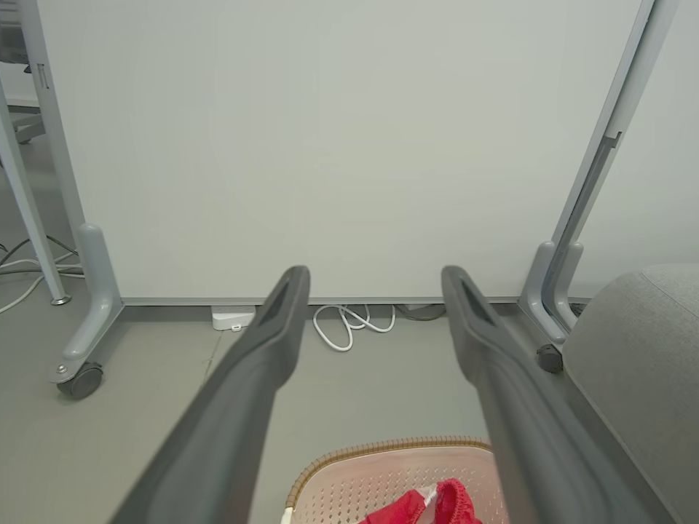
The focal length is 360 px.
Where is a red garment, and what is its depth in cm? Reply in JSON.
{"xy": [451, 493], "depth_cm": 39.0}
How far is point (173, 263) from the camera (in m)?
0.712
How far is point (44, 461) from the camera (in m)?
0.505
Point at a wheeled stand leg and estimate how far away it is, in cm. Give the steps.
Location: (76, 373)
Endpoints: (74, 398), (105, 245)
Span in pixels = √((105 - 74)² + (398 - 245)²) = 156 px
Physical span ≈ 27.8 cm
Depth = focal length × physical span / span in pixels = 360 × 27.8 / 156 = 64.2 cm
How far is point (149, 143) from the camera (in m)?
0.595
